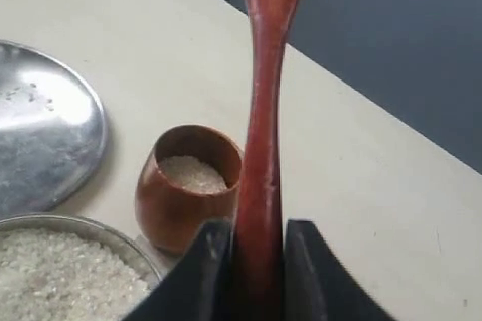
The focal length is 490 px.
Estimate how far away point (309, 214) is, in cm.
44.6
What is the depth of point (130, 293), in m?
0.29
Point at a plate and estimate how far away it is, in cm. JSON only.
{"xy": [25, 131], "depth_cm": 40.3}
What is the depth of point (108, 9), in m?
0.59
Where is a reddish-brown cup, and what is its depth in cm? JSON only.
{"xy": [170, 211], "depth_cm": 32.9}
